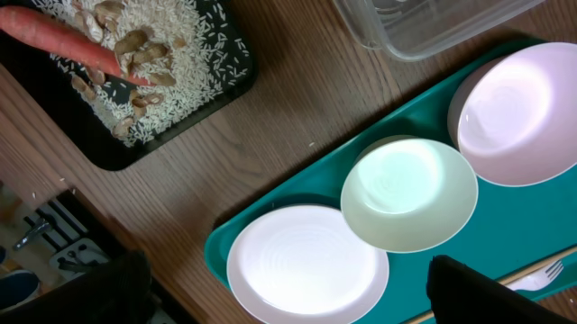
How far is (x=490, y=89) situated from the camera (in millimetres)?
267

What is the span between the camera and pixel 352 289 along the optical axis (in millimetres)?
365

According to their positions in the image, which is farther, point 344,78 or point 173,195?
point 173,195

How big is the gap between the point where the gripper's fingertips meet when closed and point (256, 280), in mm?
293

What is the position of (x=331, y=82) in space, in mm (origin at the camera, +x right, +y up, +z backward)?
(39, 77, -279)

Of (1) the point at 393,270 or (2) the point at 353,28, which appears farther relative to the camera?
(1) the point at 393,270

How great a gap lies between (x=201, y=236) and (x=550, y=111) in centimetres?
38.0

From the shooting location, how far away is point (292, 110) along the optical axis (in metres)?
0.290

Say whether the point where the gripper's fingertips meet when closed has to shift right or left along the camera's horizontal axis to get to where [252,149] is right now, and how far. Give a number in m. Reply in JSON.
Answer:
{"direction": "left", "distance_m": 0.038}

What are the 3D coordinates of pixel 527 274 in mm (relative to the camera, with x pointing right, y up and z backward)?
(282, -132, -343)

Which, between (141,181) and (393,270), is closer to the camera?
(141,181)

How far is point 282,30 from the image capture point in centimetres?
26.3

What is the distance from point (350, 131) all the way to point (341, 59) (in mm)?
70

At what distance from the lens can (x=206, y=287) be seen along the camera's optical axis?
0.380 m

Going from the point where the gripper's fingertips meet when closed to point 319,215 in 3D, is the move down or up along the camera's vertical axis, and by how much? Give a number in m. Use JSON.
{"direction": "down", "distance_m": 0.025}

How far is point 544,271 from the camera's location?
1.115 ft

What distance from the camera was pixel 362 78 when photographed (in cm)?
27.7

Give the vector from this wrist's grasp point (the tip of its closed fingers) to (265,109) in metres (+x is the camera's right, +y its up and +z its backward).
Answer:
(-0.023, 0.087, -0.195)

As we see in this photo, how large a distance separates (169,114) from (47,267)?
9.64 inches

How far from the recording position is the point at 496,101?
0.893 ft

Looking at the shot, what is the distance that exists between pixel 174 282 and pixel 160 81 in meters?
0.256

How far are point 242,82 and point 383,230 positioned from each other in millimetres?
206

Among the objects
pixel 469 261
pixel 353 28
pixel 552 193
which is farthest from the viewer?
pixel 469 261

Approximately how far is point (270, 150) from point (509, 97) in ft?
0.767

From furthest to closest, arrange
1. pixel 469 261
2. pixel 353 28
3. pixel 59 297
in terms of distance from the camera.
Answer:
1. pixel 469 261
2. pixel 353 28
3. pixel 59 297

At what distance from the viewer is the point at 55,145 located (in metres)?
0.311

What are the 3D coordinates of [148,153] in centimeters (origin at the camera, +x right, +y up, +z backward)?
(-14.8, 1.0, -30.5)
